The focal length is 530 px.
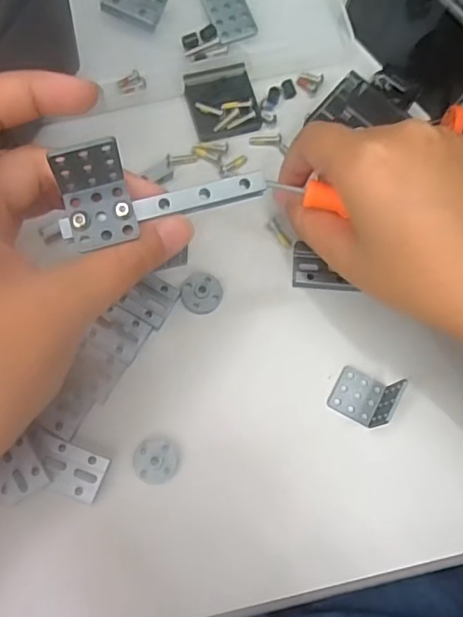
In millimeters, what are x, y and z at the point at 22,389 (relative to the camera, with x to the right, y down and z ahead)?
(-75, 29, 185)

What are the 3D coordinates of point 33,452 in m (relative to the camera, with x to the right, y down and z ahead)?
(-0.094, 0.068, 0.240)

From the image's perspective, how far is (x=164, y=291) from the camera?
27.9 cm

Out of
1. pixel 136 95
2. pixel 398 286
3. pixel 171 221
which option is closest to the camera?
pixel 171 221

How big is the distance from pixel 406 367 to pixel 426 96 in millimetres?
168

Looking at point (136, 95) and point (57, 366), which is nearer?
point (57, 366)

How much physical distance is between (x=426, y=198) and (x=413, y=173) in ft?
0.04

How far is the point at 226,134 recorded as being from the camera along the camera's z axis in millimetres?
316

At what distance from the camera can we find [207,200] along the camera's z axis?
8.31 inches

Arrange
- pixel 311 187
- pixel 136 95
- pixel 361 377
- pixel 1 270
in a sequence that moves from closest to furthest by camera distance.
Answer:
pixel 1 270 → pixel 311 187 → pixel 361 377 → pixel 136 95

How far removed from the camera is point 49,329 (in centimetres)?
18.2

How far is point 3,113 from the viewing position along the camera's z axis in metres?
0.18

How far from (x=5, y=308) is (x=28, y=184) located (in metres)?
0.05

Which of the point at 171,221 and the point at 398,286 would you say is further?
the point at 398,286

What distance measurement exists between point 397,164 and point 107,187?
0.367 ft

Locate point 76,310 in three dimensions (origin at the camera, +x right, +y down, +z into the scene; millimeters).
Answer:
(-54, 1, 185)

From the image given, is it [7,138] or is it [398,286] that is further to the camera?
[7,138]

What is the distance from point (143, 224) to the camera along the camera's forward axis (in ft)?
0.67

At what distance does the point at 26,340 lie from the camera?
18.0cm

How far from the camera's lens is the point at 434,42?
1.058 feet

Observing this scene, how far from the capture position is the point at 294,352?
0.29 meters

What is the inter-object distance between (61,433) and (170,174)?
0.15 metres
